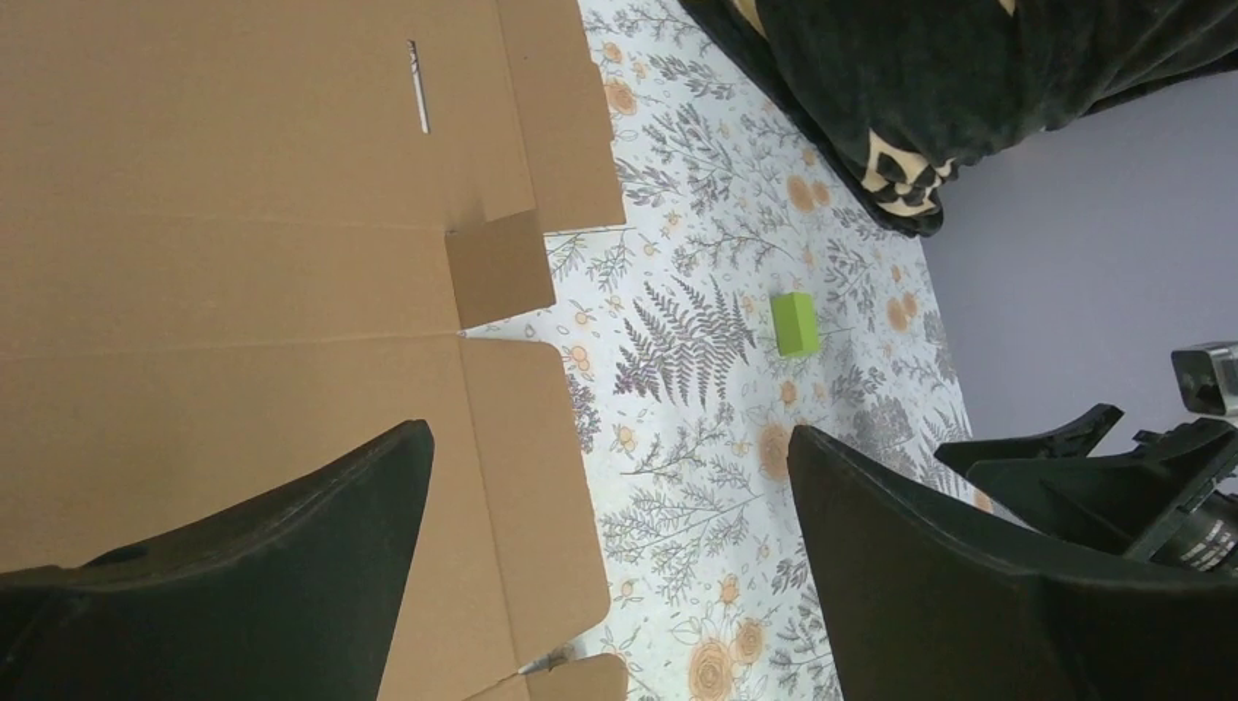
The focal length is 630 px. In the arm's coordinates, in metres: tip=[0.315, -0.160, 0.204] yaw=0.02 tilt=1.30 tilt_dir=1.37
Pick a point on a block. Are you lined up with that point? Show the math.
Block: pixel (794, 322)
Spot straight below the gripper: (356, 507)
Offset right in the image ≈ 0.321 m
Offset up in the image ≈ 0.172 m
Image right, in the arm's axes = (cos(yaw), sin(yaw)) = (cos(0.02), sin(0.02)) = (1.000, 0.020)
Image up, in the arm's axes = (-sin(yaw), cos(yaw)) = (-0.020, 1.000)
Move = offset right × image right + offset up × image up = 0.321 × (1.000, 0.020) + 0.172 × (-0.020, 1.000) = (0.318, 0.178) m
Goal = tip + move = (0.315, -0.160) + (0.318, 0.178) = (0.633, 0.018) m
Length of the move = √(0.318² + 0.178²) = 0.364 m
Lined up (within 0.02 m)? 0.364 ≥ 0.02, so no
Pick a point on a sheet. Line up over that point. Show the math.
Sheet: pixel (234, 221)
Spot straight below the gripper: (356, 507)
Offset right in the image ≈ -0.075 m
Offset up in the image ≈ 0.124 m
Image right, in the arm's axes = (cos(yaw), sin(yaw)) = (cos(0.02), sin(0.02)) = (1.000, 0.020)
Image up, in the arm's axes = (-sin(yaw), cos(yaw)) = (-0.020, 1.000)
Move = offset right × image right + offset up × image up = -0.075 × (1.000, 0.020) + 0.124 × (-0.020, 1.000) = (-0.077, 0.122) m
Goal = tip + move = (0.315, -0.160) + (-0.077, 0.122) = (0.238, -0.038) m
Length of the move = √((-0.077)² + 0.122²) = 0.144 m
Lined up before moving (within 0.02 m)? 0.144 ≥ 0.02, so no
